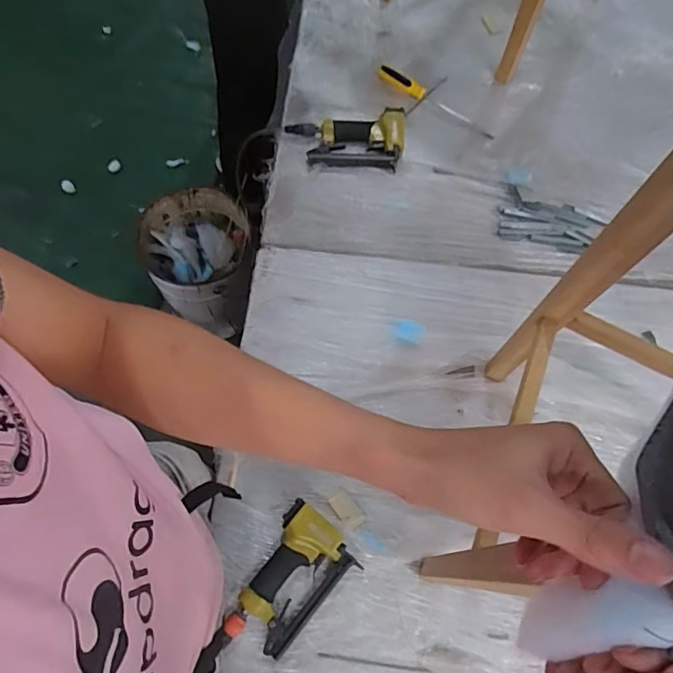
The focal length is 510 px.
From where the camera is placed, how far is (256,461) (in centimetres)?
83.5

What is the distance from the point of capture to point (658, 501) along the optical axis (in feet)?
0.78

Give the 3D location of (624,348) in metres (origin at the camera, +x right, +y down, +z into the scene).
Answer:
(0.375, 0.021, 0.664)

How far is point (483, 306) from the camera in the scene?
0.95 meters

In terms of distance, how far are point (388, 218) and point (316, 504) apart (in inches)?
22.03

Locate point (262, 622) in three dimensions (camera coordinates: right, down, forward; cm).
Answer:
(-10.9, 42.6, 71.2)

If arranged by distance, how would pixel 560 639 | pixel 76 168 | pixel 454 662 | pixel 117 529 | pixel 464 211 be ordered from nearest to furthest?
pixel 560 639 → pixel 117 529 → pixel 454 662 → pixel 464 211 → pixel 76 168

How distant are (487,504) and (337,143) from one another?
37.74 inches

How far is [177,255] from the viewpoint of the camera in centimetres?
137.3

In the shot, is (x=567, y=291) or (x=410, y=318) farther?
(x=410, y=318)

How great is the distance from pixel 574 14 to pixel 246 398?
4.592 feet

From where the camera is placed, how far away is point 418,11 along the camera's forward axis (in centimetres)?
126.8

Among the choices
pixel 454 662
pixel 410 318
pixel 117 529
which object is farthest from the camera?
pixel 410 318

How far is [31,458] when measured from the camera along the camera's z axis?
0.23 metres

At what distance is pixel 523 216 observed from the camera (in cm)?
103.6

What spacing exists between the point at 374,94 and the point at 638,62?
0.65 m

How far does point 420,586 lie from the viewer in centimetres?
73.8

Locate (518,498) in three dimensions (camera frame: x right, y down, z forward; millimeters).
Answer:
(83, 75, 225)

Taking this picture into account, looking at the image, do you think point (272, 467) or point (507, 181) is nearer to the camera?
point (272, 467)

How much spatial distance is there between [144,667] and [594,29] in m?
1.54

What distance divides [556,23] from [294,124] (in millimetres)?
693

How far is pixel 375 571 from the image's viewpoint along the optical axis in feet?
2.46

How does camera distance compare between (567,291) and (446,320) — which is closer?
(567,291)
